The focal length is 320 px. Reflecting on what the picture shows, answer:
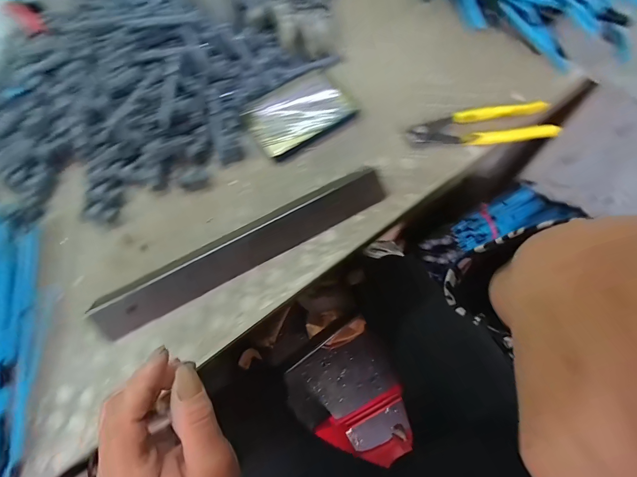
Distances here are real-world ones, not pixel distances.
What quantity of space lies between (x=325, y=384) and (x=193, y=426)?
865 mm

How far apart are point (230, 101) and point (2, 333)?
0.329 meters

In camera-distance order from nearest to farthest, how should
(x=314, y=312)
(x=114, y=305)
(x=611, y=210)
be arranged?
(x=114, y=305)
(x=611, y=210)
(x=314, y=312)

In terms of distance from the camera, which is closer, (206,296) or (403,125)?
(206,296)

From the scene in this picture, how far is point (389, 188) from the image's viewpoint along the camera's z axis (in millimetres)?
357

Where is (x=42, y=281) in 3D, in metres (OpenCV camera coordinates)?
(-0.283, 0.044, 0.328)

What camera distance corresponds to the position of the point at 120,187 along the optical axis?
0.368 m

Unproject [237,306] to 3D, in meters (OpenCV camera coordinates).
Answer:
(-0.080, 0.067, 0.316)

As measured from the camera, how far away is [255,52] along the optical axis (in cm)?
41.1

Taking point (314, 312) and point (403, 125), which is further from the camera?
point (314, 312)

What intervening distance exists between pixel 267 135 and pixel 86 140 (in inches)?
8.14

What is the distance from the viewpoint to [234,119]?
38.9cm

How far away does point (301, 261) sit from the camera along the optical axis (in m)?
0.330

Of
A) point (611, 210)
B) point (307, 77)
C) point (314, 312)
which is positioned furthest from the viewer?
point (314, 312)

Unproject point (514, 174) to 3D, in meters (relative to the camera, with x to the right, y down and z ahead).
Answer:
(0.509, -0.166, 0.831)

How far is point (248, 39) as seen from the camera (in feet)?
1.364

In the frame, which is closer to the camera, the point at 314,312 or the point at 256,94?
the point at 256,94

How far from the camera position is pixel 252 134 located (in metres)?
0.388

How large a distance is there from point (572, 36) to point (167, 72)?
51.2 cm

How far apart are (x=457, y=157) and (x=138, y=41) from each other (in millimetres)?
400

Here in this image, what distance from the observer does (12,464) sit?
0.852 ft

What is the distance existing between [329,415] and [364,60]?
36.36 inches

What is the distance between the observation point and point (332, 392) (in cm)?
97.1
